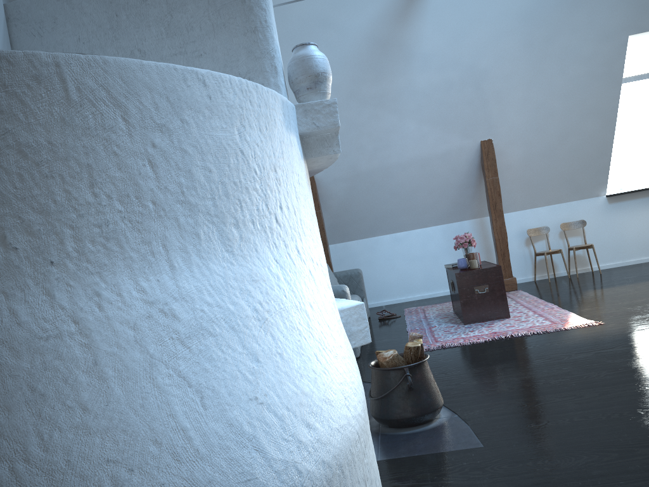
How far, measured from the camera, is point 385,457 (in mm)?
2481

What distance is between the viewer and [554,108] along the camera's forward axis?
6531 mm

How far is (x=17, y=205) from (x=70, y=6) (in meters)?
1.53

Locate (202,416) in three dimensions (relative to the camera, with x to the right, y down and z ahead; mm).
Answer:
(-290, 412, 1335)

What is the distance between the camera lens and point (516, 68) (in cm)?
620

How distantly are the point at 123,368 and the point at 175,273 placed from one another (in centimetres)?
32

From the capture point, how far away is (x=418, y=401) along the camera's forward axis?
9.08 feet

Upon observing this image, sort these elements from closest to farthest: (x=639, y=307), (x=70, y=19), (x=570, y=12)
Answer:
(x=70, y=19), (x=639, y=307), (x=570, y=12)

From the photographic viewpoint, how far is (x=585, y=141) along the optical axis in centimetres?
683

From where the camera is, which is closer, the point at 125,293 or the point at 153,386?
the point at 153,386

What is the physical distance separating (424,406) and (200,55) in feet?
6.41

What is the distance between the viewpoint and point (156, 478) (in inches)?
47.1

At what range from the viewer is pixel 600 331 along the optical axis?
405 centimetres

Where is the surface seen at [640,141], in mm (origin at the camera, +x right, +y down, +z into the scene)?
(12169, -3918, 21648)

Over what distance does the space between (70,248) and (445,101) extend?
5.64 metres

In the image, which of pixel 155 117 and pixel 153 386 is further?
pixel 155 117

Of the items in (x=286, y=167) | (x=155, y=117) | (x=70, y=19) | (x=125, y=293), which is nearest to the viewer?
(x=125, y=293)

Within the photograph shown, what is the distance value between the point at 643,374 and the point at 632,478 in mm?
1223

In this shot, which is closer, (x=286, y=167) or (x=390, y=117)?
(x=286, y=167)

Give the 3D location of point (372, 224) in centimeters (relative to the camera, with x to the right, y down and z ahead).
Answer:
(65, -26, 759)

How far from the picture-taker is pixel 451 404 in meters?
3.03

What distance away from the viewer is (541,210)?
748 centimetres

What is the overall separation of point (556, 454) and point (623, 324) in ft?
7.70
